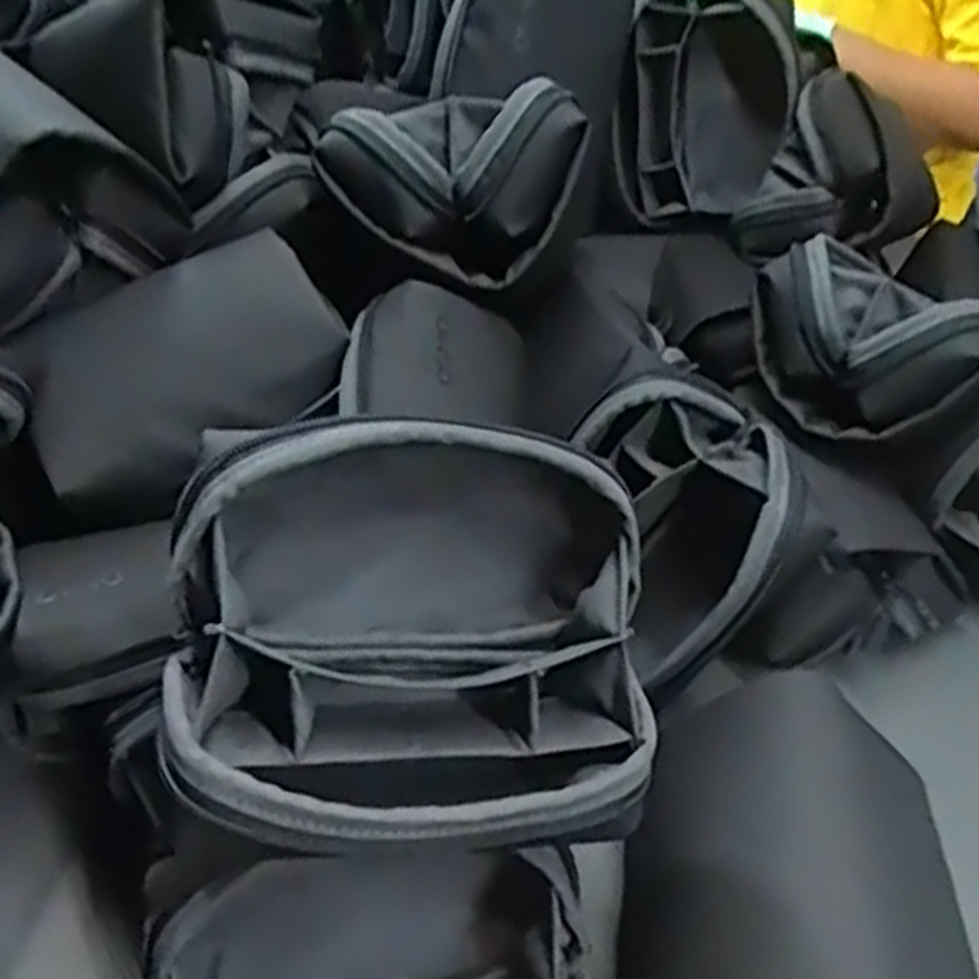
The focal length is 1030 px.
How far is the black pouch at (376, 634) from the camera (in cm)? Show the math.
Edges: (160, 722), (657, 725)
Actual span ≈ 16.9 cm
Span in pixels = √((657 − 160)² + (725 − 722)²) = 497 px
Distance = focal length × actual span / span in pixels = 1030 × 16.9 / 497 = 35.0 cm
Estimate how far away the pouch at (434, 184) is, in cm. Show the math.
Edges: (313, 153), (585, 153)
Actual span ≈ 13.9 cm
Span in pixels = 585 − 313 = 272 px
Distance = focal length × actual span / span in pixels = 1030 × 13.9 / 272 = 52.6 cm
